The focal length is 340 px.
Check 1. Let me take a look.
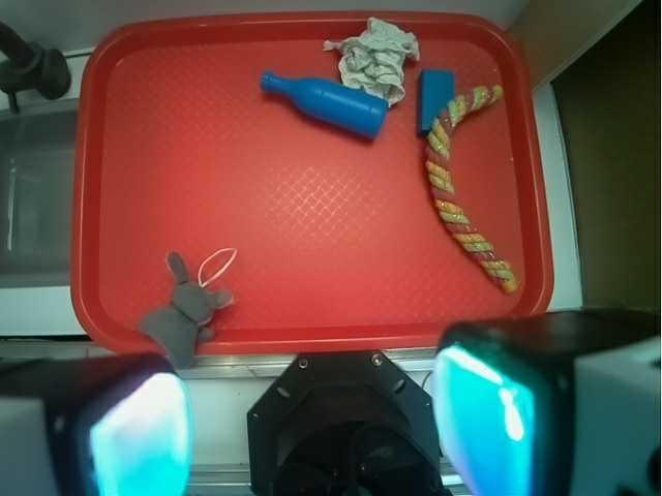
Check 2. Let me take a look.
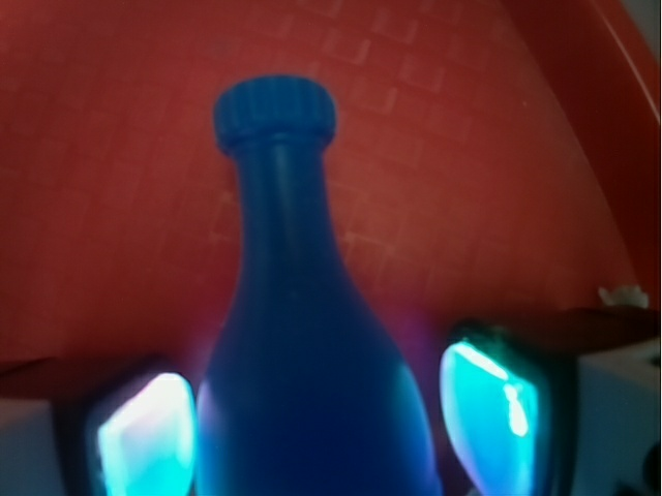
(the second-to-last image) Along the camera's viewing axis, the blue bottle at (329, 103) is 271 mm out.
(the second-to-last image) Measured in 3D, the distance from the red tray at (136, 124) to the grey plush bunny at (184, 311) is 177 mm.
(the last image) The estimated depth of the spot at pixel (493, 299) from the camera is 78 mm.
